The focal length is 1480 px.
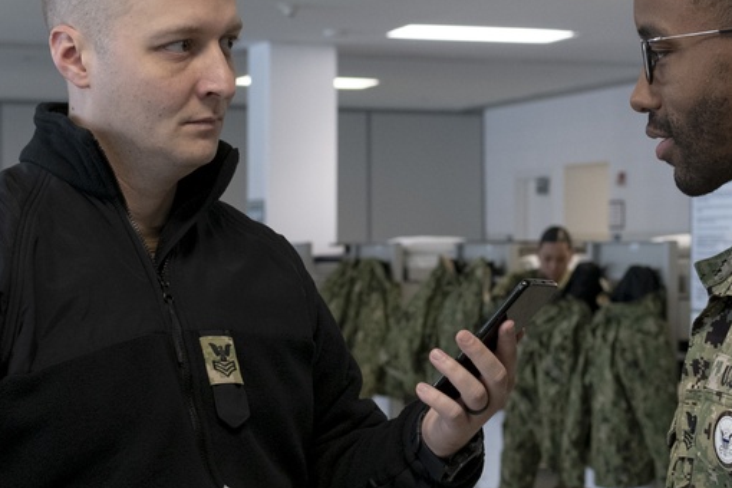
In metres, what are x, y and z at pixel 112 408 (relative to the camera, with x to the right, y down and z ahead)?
(-0.25, 0.16, 1.44)

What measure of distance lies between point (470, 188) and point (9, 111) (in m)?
5.64

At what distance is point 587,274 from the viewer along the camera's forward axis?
22.9 ft

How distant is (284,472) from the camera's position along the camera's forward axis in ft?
5.24

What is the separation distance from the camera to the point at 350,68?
13870 millimetres

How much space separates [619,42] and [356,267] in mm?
4133

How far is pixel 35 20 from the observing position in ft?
37.3

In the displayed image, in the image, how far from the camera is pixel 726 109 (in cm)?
143

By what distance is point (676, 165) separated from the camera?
1475mm

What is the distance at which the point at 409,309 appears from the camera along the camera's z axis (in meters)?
8.28

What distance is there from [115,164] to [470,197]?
17.1m

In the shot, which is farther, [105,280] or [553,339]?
[553,339]

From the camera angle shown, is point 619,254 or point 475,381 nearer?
point 475,381

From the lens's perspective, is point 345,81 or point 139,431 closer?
point 139,431

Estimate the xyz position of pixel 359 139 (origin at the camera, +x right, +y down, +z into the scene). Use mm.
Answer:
(-77, -1278, 18342)

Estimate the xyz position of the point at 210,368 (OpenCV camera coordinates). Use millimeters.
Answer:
(-158, 126, 1505)

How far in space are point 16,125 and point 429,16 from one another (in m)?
8.13

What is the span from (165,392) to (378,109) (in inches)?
666

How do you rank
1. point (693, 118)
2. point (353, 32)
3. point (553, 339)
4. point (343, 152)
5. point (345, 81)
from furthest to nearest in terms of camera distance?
point (343, 152), point (345, 81), point (353, 32), point (553, 339), point (693, 118)

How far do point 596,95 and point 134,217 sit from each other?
14601 millimetres

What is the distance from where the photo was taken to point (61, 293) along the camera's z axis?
1.46 meters

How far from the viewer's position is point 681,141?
4.79 feet

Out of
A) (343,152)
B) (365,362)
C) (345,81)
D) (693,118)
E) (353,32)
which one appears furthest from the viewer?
(343,152)
